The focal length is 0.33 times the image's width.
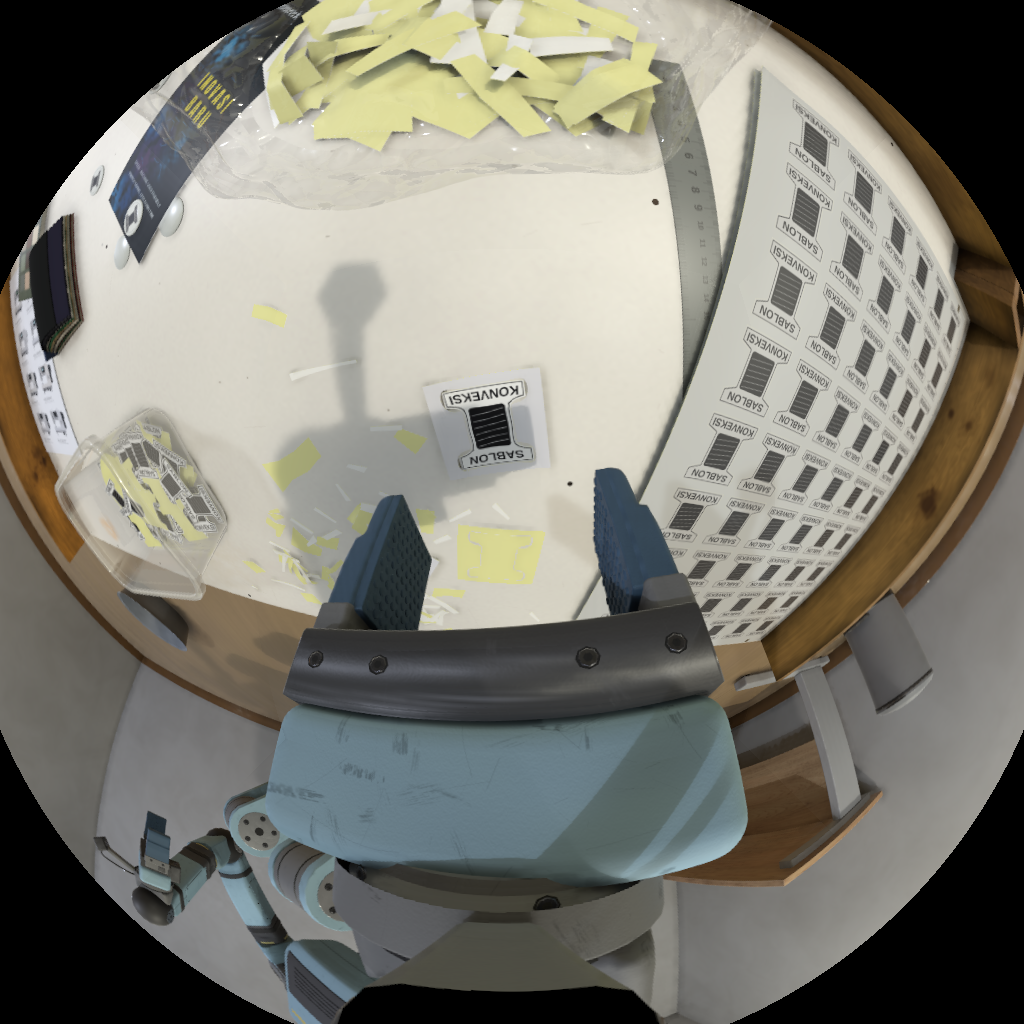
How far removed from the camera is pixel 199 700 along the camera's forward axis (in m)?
1.396

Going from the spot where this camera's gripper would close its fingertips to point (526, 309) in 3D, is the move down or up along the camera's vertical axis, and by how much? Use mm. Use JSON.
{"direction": "up", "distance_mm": 100}

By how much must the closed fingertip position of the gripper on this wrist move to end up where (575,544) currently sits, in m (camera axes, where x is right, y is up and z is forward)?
(0.050, -0.021, 0.114)

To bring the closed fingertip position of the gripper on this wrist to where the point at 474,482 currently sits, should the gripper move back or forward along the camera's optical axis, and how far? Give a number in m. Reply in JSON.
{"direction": "forward", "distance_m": 0.077}

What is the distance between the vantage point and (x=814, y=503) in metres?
0.218

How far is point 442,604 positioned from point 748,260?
34.2cm

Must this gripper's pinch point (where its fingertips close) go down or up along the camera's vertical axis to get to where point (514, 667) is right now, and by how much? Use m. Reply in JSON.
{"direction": "down", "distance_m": 0.027}

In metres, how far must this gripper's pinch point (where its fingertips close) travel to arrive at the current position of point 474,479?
0.081

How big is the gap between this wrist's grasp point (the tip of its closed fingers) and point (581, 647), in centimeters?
7.7

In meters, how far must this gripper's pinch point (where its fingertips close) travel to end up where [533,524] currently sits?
0.102

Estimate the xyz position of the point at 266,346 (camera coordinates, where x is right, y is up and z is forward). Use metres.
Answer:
(-0.142, 0.096, 0.141)

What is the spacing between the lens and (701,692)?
0.050 metres

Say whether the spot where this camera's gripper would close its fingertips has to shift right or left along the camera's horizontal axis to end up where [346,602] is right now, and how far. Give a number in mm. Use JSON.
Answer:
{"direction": "left", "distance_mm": 43}

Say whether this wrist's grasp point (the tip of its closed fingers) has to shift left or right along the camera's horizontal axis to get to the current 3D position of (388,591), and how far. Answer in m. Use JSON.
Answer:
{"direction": "left", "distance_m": 0.036}

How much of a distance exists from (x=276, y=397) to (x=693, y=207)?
0.253m

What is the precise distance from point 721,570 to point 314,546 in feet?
1.201

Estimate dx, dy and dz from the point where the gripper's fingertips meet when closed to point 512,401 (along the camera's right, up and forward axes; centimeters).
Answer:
(0.3, 6.2, 4.1)

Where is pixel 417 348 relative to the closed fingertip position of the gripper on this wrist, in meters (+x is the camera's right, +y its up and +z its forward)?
(-0.045, 0.086, 0.021)

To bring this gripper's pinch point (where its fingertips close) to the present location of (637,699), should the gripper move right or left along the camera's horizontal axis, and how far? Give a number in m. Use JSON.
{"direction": "right", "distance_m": 0.025}

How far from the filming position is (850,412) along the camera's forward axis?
158 millimetres
